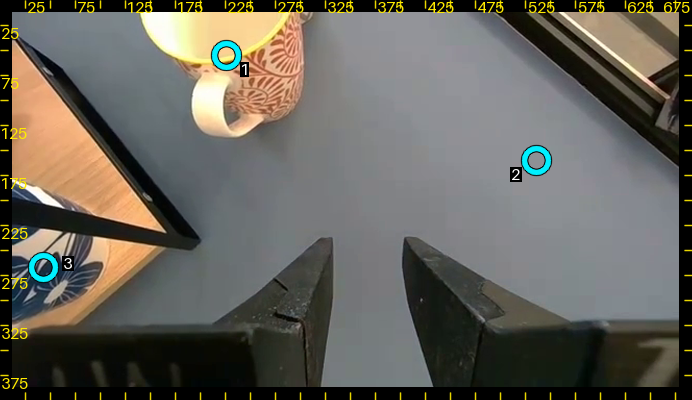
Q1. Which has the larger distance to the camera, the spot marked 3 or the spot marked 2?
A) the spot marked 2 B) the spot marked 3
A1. A) the spot marked 2

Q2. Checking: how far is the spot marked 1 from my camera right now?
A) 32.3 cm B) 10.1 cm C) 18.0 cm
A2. C) 18.0 cm

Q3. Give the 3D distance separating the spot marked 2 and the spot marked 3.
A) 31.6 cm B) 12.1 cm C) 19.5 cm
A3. A) 31.6 cm

